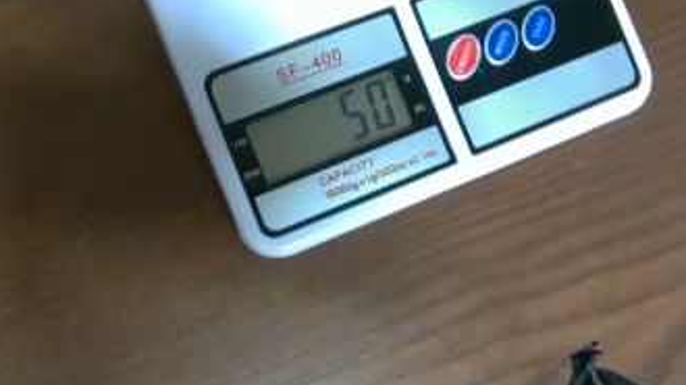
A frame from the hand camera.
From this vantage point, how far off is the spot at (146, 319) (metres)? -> About 0.212 m
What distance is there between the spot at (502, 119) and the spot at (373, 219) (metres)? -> About 0.055 m
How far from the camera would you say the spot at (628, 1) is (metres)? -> About 0.263 m
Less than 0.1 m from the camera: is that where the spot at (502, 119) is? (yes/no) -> No
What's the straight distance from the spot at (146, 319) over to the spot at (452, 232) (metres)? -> About 0.106 m
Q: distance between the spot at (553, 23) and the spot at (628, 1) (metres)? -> About 0.048 m
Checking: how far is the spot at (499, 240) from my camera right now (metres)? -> About 0.238 m
